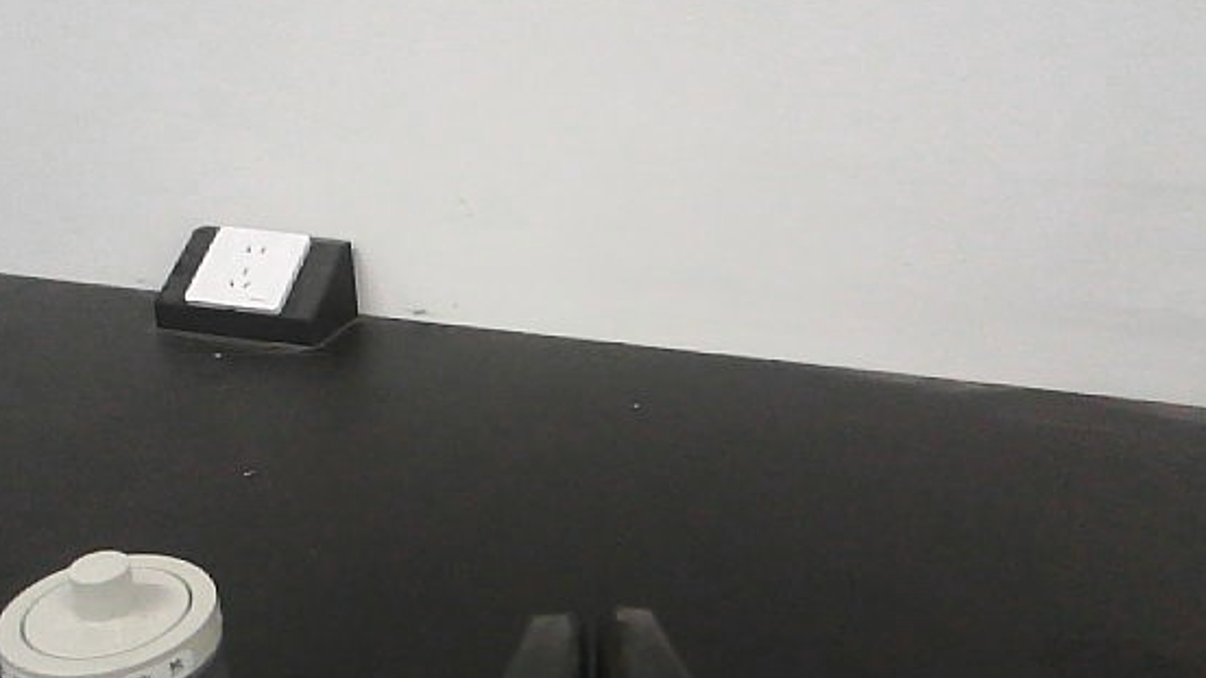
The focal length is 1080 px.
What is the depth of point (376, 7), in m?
0.855
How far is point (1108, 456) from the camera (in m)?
0.761
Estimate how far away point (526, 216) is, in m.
0.903
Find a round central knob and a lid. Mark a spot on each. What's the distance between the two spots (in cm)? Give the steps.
Round central knob: pixel (99, 576), depth ≈ 40.9 cm
Lid: pixel (114, 631), depth ≈ 41.0 cm
Gap across the image ≈ 2.1 cm
Depth gap = 41.0 - 40.9 = 0.1 cm
Distance = √(gap across the image² + depth gap²) = √(2.1² + 0.1²) = 2.1 cm
